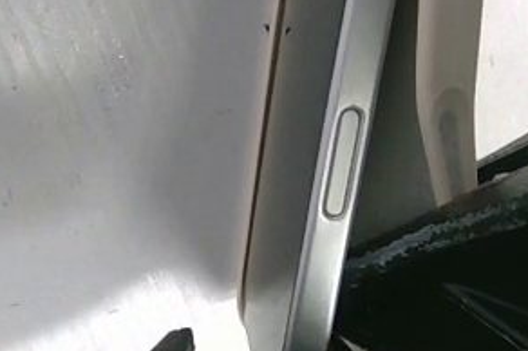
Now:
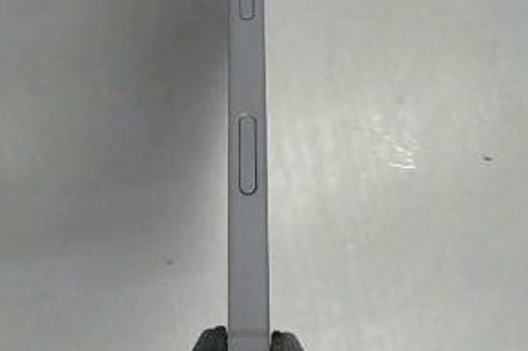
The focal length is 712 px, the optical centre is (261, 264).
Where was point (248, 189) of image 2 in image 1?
moved
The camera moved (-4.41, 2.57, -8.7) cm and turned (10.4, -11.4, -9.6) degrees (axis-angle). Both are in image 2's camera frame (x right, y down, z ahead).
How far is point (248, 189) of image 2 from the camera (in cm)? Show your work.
Match in image 1: it moved, so can't triangulate
Depth by eye: about 12.5 cm
